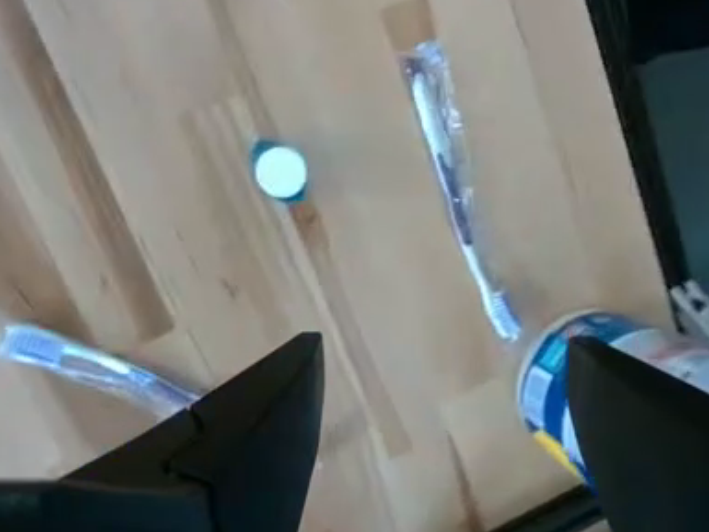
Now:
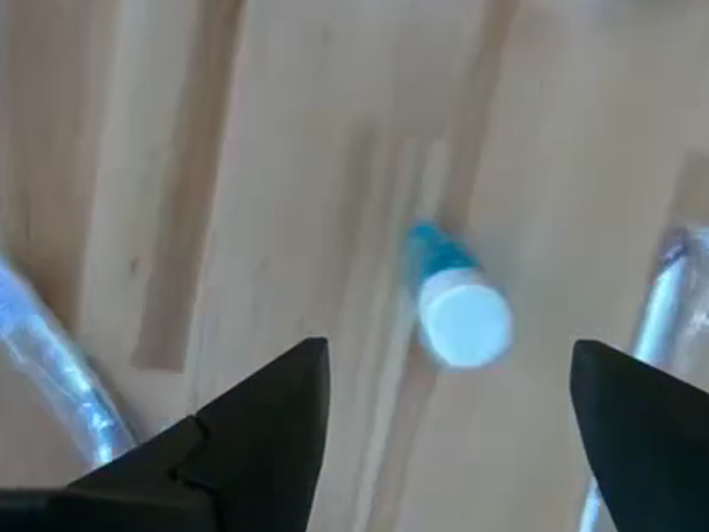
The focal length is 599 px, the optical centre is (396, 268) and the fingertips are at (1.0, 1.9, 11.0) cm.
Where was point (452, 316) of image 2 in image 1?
[276, 170]
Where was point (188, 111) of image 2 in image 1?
[72, 168]
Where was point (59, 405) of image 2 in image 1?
[113, 388]
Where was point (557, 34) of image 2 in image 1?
out of view
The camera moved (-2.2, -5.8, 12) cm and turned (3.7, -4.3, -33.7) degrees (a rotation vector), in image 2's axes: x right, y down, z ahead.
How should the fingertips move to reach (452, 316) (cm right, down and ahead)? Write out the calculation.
Same point in image 1: (276, 170)
Lens distortion: small
With the camera's turn undone = (276, 170) rotated by (-3.7, 4.3, 33.7) degrees = (383, 172)
Shift in y = 172 - 316 = -144 px
Pixels from centre = 172 - 268 = -96 px
Depth = (focal length * move down - pixels from centre * move ahead) / shift = (599 * (-5.8) - (-96) * 12) / (-144) = (-3474.2 - (-1152)) / (-144) = -2322.2 / (-144) = 16.1 cm
Right of the camera = (x - centre x) * depth / focal length = (452 - 396) * 16.1 / 599 = 1.5 cm
Down from the camera = (y - centre y) * depth / focal length = (316 - 268) * 16.1 / 599 = 1.3 cm
Offset = (right, down, depth) - fingertips = (1.5, 1.3, 16.1) - (1.0, 1.9, 11.0) = (0.5, -0.6, 5.1) cm
Would closing now pinch that exact spot? no
